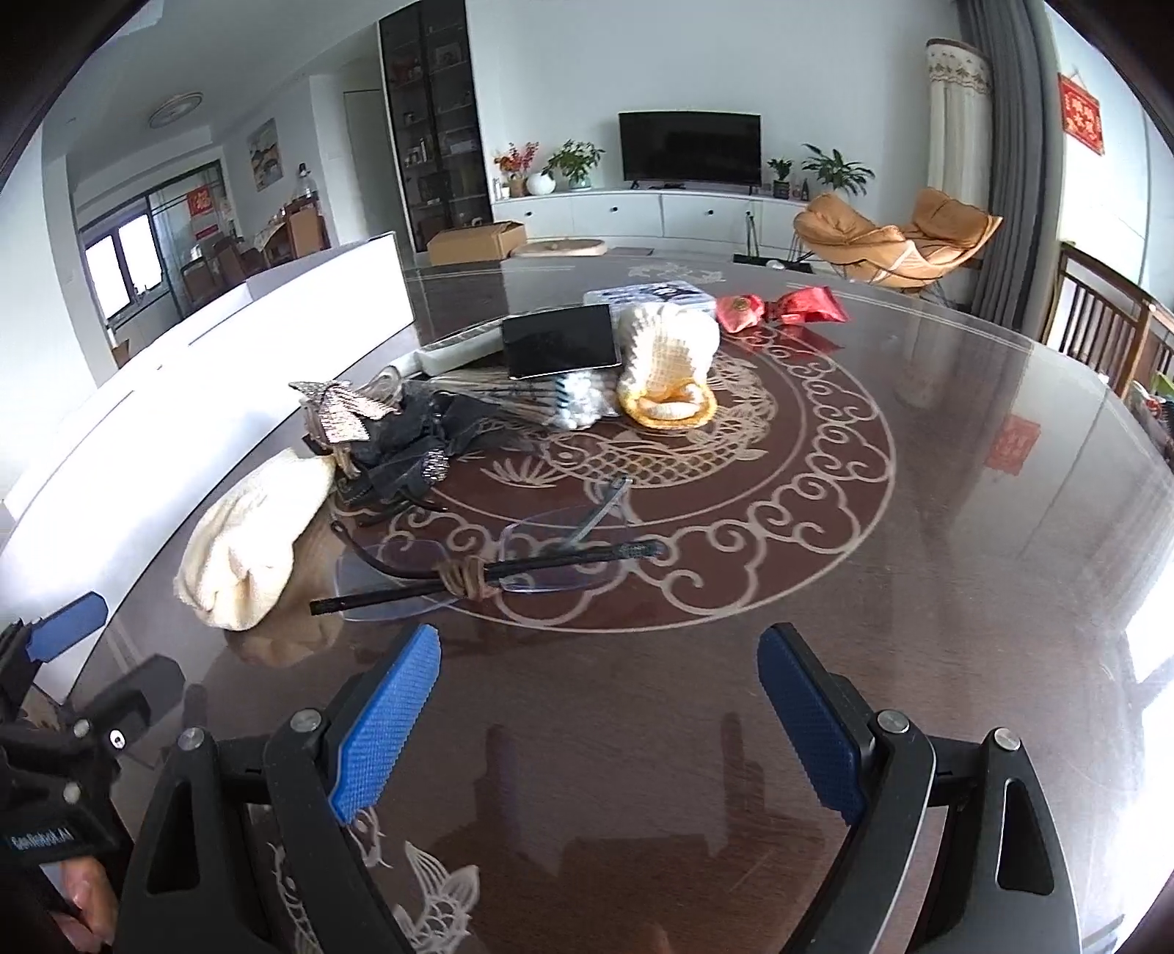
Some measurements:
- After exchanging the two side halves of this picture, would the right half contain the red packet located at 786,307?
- no
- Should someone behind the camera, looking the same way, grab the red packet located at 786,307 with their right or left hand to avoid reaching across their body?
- right
